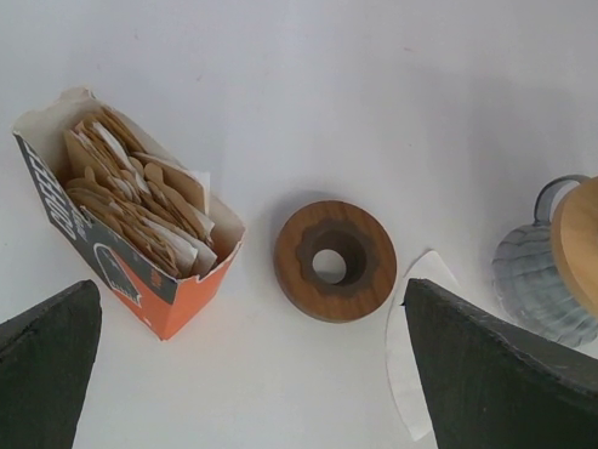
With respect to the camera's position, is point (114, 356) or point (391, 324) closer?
point (114, 356)

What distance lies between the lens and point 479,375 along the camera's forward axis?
4.10 inches

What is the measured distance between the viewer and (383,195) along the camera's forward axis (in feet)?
1.58

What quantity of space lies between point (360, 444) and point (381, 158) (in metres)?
0.25

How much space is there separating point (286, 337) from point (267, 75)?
0.25 metres

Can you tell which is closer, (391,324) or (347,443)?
(347,443)

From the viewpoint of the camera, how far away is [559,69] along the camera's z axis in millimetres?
591

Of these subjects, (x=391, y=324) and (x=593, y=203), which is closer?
(x=593, y=203)

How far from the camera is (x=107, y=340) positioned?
0.38 meters

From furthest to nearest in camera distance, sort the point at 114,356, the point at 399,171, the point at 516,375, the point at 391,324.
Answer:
1. the point at 399,171
2. the point at 391,324
3. the point at 114,356
4. the point at 516,375

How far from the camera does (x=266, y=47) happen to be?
1.680 ft

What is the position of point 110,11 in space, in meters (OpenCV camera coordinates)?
(-0.180, -0.204, 0.486)

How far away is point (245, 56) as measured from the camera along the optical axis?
0.50 metres

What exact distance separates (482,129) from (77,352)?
1.609ft

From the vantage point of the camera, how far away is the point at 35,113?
296 mm

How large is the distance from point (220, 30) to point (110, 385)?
0.34 m

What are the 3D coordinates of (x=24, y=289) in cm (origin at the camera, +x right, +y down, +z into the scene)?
(-20.7, 4.9, 37.6)

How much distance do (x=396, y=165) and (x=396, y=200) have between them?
0.04 m

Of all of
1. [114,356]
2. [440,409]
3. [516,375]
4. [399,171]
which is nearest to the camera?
[516,375]

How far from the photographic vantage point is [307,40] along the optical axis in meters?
0.53

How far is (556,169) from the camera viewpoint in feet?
1.77

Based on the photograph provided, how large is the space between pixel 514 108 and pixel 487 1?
0.462ft

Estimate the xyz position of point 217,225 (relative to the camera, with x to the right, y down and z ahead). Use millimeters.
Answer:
(-48, 0, 306)
